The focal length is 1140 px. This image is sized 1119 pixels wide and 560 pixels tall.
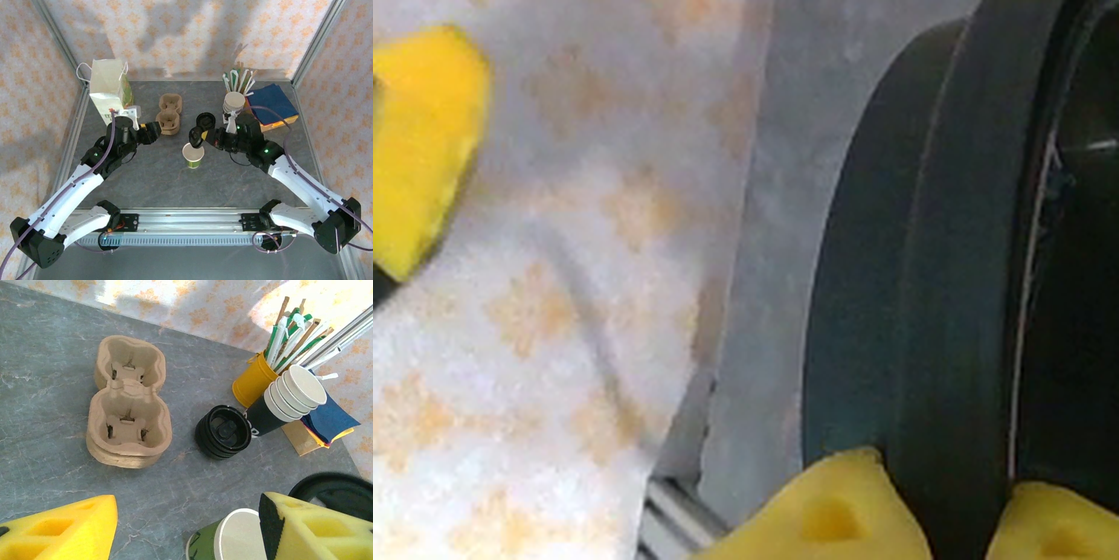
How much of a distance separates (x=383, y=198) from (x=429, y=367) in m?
0.475

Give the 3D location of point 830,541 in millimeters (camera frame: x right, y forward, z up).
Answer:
(6, 83, -18)

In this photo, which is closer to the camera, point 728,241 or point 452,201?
point 452,201

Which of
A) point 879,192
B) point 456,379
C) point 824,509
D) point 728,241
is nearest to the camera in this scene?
point 824,509

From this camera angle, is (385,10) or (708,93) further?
(708,93)

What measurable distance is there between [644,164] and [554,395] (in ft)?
0.522

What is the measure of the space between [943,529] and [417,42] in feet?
0.744

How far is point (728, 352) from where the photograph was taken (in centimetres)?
72.0

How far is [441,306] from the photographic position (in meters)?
0.747

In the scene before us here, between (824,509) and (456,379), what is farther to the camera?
(456,379)

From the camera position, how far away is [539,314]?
77.2cm

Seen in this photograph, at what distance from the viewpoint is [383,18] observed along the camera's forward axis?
0.703 meters

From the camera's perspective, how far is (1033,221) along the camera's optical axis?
0.091 metres

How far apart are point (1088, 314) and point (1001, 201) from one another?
0.270 ft

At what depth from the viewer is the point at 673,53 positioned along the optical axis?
30.55 inches

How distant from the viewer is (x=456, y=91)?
28.4cm

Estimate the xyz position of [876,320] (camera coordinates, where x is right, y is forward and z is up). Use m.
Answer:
(0.012, 0.105, -0.004)

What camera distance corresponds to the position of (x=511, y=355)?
2.523 feet

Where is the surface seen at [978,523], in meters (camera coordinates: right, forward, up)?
(0.017, 0.084, -0.018)

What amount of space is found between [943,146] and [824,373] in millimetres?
26

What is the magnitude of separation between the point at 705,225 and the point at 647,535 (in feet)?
0.684

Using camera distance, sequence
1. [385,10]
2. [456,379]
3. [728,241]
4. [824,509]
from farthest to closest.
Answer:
[728,241] > [456,379] > [385,10] > [824,509]

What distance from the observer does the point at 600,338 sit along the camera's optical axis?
79.0 cm
